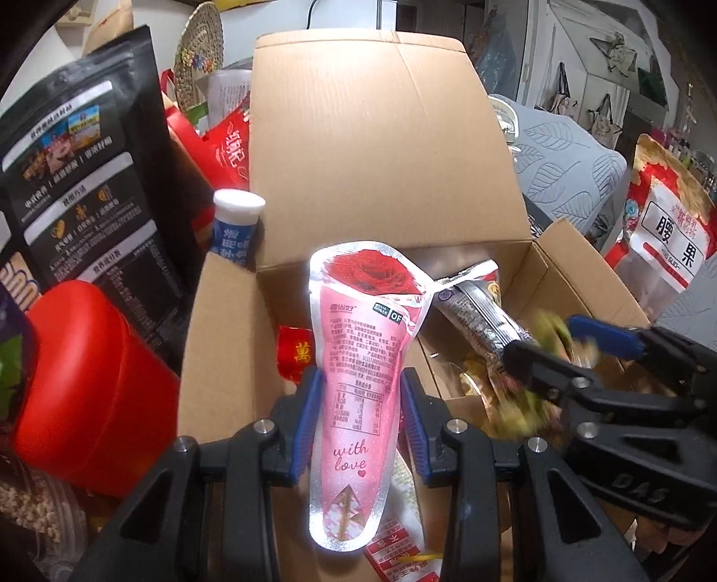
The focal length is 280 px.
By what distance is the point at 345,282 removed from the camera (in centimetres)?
14.3

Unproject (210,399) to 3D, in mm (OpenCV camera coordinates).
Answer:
(-61, 40, 97)

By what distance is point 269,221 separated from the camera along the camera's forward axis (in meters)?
0.17

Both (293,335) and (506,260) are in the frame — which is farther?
(506,260)

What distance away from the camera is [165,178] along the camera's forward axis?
12.7 cm

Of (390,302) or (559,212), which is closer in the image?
(390,302)

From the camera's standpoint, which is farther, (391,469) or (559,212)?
(559,212)

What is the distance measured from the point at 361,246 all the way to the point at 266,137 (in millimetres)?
113

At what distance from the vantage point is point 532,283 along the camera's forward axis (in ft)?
0.72

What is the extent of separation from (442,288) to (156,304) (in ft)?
0.70

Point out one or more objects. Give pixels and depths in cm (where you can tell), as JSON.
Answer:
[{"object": "red-and-white cashew bag", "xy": [668, 223]}, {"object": "pink rose-print pouch", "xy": [364, 353], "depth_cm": 12.4}, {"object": "open cardboard box", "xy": [384, 147], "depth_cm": 18.3}, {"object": "grey leaf-pattern cushion", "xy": [564, 169], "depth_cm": 42.1}, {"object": "black printed bag", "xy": [84, 180]}, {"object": "white-capped blue tube", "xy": [235, 227], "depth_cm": 14.7}]

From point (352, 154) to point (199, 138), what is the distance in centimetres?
10.9

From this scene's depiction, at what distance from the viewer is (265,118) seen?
16.7 centimetres

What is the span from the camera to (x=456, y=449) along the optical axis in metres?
0.07

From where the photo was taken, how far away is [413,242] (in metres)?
0.19

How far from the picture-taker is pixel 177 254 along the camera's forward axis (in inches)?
6.30

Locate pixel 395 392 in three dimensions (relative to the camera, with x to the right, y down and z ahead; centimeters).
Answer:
(1.8, 4.2, 12.2)

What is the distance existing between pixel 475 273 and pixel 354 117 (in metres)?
0.16
